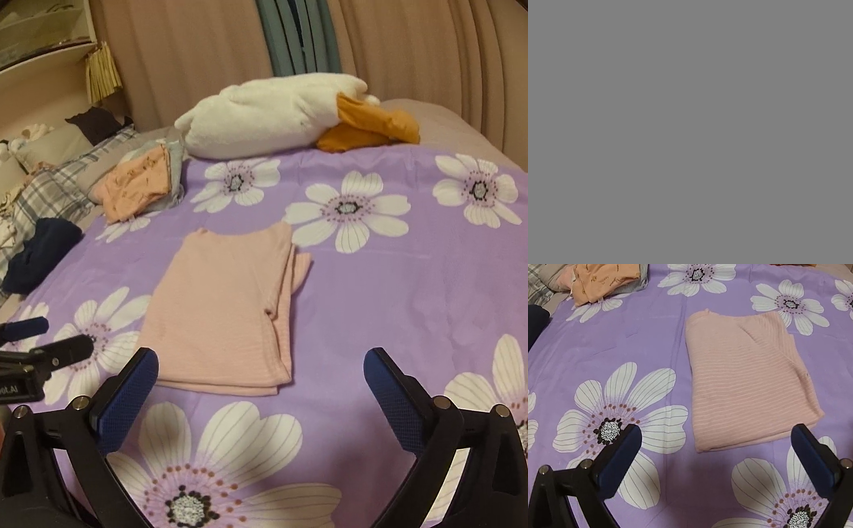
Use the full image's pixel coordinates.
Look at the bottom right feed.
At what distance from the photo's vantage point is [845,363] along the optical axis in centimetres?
27.7

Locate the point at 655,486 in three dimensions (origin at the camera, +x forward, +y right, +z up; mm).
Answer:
(213, -50, -120)

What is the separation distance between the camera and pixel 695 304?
402 mm

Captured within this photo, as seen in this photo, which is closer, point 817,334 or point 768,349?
point 768,349

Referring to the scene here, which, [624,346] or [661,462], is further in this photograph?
[624,346]

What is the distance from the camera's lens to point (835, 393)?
24.9cm

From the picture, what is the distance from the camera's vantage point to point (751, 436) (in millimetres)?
233

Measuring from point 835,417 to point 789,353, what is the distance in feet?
0.466

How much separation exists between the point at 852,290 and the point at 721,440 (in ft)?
2.280

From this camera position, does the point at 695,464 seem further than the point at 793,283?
No

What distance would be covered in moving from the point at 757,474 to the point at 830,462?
16.4cm

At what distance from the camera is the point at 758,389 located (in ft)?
0.865

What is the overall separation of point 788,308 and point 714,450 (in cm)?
40.3

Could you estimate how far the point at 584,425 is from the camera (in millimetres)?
260

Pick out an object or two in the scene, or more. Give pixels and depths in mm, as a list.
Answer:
- purple floral sheet [601,347]: 351 mm
- pink striped garment [747,382]: 271 mm

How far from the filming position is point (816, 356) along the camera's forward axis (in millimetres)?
294

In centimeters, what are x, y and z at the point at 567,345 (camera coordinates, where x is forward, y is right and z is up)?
(36.9, -32.4, 11.4)

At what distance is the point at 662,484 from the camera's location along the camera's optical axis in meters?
0.214
